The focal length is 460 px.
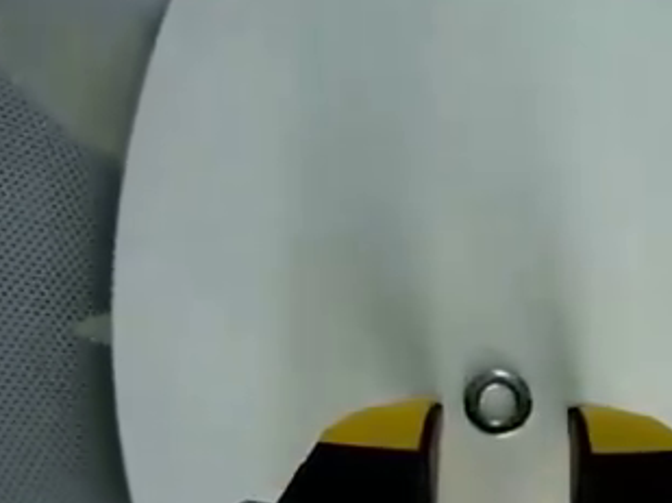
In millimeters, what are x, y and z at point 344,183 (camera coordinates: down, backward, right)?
(-21, -146, 3)

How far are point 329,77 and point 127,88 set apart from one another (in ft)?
0.365

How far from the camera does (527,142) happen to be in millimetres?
130

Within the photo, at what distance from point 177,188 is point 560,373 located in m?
0.145

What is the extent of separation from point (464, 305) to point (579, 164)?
0.183 ft

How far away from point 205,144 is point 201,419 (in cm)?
9.6

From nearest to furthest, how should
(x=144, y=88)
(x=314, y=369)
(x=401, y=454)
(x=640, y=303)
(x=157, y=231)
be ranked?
(x=401, y=454), (x=640, y=303), (x=314, y=369), (x=157, y=231), (x=144, y=88)

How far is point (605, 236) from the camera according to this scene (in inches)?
4.59

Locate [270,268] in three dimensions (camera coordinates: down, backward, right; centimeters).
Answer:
(0.6, -14.8, -2.1)

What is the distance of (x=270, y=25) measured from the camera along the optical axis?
174mm

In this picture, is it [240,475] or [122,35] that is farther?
[122,35]

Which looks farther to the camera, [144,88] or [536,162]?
[144,88]

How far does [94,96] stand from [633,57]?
22.9 cm

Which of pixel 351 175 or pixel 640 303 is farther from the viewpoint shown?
pixel 351 175

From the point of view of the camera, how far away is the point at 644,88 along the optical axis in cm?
12.1

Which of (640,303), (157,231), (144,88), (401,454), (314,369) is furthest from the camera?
(144,88)

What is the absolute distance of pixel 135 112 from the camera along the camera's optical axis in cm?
19.8

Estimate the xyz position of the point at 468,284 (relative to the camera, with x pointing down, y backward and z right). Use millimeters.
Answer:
(10, -127, 37)

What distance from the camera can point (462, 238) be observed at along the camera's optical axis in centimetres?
13.0

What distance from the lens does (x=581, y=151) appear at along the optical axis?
0.124m

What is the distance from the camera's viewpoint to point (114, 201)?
0.189m

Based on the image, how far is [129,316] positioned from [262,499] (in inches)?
3.15

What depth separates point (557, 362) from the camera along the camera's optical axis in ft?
0.375
